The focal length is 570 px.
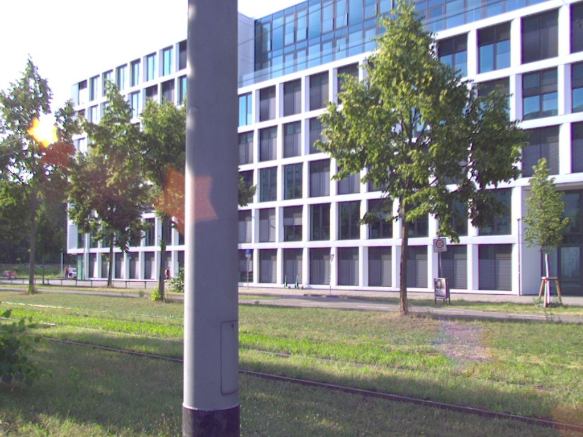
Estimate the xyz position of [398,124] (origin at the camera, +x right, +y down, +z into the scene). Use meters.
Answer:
(2.72, -2.33, 15.03)

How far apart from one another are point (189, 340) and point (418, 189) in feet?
25.4

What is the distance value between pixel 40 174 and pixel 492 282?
2733 centimetres

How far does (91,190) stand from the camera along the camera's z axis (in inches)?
1625

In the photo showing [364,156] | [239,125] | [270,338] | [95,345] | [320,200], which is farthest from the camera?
[320,200]

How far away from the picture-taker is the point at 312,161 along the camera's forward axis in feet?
150

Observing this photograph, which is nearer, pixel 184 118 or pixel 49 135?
pixel 184 118

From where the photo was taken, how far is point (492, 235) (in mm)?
37155

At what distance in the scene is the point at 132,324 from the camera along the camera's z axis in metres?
13.4

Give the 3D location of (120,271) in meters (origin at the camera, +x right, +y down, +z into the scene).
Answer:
(-18.94, 5.74, 61.40)

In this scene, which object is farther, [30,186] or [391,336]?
[30,186]

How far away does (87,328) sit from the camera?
43.1 ft

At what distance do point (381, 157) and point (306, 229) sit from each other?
32157 mm

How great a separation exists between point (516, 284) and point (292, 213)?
60.1 ft

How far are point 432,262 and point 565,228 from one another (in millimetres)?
16398

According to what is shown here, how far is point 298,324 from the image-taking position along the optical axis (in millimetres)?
14176

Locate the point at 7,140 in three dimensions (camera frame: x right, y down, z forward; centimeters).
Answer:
(-1425, -381, 2768)

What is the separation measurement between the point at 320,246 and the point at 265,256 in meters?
5.86

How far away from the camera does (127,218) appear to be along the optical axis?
39367 millimetres

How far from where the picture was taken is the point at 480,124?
1332 cm

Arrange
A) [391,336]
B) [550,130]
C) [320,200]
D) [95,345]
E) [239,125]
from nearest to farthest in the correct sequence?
[239,125] < [95,345] < [391,336] < [550,130] < [320,200]

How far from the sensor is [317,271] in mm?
45180

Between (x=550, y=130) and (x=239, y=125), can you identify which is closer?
(x=239, y=125)
